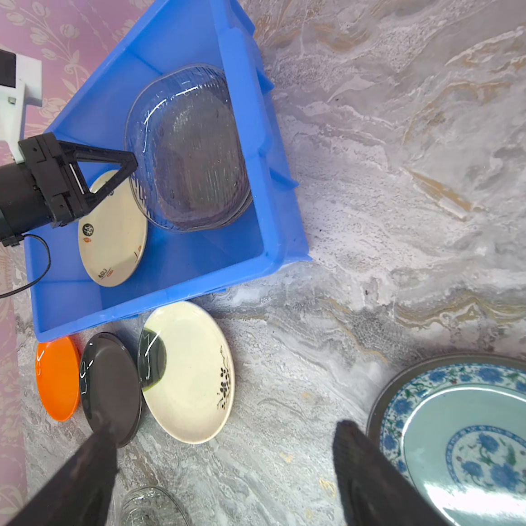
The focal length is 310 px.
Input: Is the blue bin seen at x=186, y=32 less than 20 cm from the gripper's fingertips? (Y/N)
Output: N
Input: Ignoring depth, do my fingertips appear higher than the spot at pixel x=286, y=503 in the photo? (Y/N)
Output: Y
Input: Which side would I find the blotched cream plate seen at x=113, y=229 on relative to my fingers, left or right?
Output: left
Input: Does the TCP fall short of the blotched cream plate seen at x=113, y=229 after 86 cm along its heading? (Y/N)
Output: N
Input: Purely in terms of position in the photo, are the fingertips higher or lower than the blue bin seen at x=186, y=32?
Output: lower
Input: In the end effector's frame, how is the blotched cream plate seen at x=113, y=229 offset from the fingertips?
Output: left: 15.9 cm; down: 6.5 cm; forward: 35.5 cm
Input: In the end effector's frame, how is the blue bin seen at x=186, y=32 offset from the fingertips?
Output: left: 3.6 cm; up: 14.4 cm; forward: 29.1 cm
